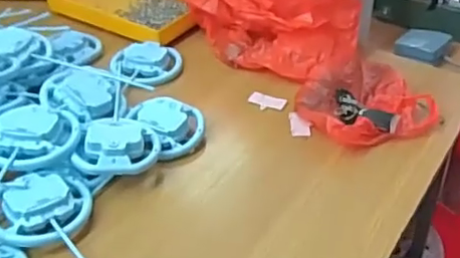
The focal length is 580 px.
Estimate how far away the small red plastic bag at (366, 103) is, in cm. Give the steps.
Edge pixels: (294, 107), (437, 107)
Physical span ≈ 20.3 cm
Span in pixels = 437 − 294 = 143 px
Distance from the camera = focal length × physical span ÷ span in pixels = 580 × 20.3 ÷ 143 = 82.3 cm
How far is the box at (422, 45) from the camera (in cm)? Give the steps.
Edge pixels: (396, 39), (449, 53)
Physical span ≈ 9.4 cm
Span in pixels = √((449 − 396)² + (53 − 39)²) = 55 px
Distance from the camera = focal length × physical span ÷ span in pixels = 580 × 9.4 ÷ 55 = 99.1 cm
